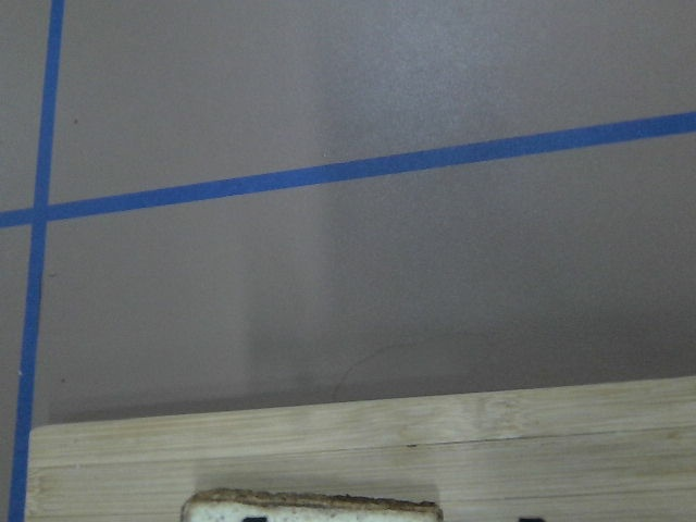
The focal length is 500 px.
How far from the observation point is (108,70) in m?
0.317

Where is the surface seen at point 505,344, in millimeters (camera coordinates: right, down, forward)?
(74, 40, 239)

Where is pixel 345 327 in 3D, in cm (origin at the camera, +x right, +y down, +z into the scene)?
(-0.2, 3.5, 25.5)

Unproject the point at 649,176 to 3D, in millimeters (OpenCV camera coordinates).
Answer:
(145, -40, 242)

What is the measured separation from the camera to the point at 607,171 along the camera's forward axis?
0.246 m

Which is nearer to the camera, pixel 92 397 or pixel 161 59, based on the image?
pixel 92 397

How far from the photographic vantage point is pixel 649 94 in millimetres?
250

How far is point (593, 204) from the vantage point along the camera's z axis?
244 millimetres

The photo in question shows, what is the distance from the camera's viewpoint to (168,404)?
264 mm

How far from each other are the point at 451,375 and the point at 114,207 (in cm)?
21.3

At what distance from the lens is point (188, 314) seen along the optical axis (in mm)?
273

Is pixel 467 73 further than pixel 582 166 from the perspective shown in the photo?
Yes

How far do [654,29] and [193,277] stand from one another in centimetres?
27.4

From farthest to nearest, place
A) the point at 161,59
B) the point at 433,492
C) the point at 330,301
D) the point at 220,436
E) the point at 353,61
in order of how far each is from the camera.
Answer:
the point at 161,59, the point at 353,61, the point at 330,301, the point at 220,436, the point at 433,492

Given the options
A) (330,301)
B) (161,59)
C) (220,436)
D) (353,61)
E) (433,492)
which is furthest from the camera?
(161,59)

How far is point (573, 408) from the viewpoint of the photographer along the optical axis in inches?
8.25

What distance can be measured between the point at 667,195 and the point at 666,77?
0.062m

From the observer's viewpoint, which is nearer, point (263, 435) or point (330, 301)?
point (263, 435)

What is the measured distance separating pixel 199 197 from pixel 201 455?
138 mm

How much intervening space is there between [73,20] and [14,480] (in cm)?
28.5

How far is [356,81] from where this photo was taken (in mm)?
282

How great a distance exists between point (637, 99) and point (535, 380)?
0.149 metres

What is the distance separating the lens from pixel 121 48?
0.319 meters
